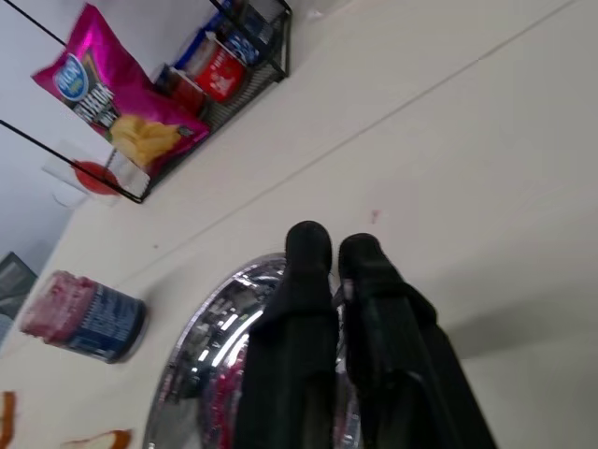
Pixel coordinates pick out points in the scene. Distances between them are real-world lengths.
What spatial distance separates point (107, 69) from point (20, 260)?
34.07 inches

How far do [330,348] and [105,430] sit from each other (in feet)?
0.97

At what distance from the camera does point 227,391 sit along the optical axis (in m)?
0.21

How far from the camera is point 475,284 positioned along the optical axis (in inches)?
5.43

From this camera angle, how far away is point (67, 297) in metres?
0.28

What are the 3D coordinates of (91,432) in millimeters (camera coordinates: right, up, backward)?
(-161, -165, -294)

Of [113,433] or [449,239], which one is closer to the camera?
[449,239]

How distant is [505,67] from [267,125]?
0.732 feet

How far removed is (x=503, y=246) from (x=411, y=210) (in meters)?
0.05

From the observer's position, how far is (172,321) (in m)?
0.29

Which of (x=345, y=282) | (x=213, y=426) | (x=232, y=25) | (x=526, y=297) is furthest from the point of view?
(x=232, y=25)

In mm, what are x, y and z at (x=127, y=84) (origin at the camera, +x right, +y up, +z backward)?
(-197, 168, -437)

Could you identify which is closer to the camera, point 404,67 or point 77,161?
point 404,67

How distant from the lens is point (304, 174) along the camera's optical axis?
10.60 inches

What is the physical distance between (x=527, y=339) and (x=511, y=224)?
45 millimetres

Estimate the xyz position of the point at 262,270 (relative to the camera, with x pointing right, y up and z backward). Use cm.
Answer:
(-1.7, -2.4, -20.2)

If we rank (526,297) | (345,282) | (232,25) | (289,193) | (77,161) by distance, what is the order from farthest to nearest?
1. (77,161)
2. (232,25)
3. (289,193)
4. (526,297)
5. (345,282)

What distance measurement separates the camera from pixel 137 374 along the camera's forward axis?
0.949ft

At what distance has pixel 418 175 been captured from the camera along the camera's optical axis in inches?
7.50

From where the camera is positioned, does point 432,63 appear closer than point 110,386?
Yes

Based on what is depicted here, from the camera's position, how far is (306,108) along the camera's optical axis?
0.32 meters

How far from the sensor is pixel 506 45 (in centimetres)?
19.5

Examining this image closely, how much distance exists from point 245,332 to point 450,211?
0.431 feet
